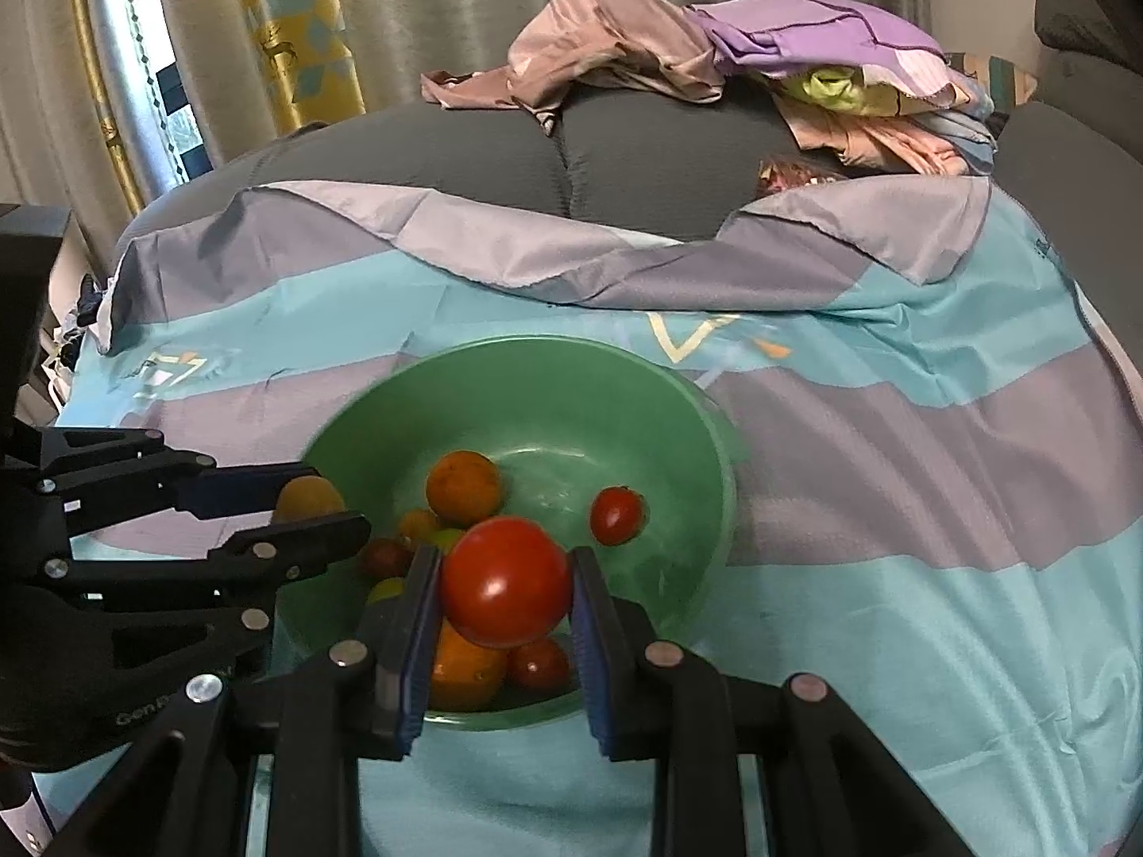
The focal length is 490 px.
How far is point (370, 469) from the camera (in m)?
0.270
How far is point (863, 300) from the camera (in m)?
0.343
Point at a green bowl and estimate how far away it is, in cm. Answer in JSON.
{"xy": [554, 380], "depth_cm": 27.0}
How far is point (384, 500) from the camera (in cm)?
28.0
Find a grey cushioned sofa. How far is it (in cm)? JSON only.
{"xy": [475, 151], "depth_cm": 48.8}
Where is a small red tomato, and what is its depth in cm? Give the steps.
Location: (617, 514)
Opposite edges: (618, 486), (618, 545)
Span in the image = 545 - 486 = 59 px
Physical span ~ 3.0 cm
Distance = focal length * physical span / span in the image = 490 * 3.0 / 59 = 24.9 cm
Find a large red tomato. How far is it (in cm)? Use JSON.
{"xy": [505, 580], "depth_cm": 10.0}
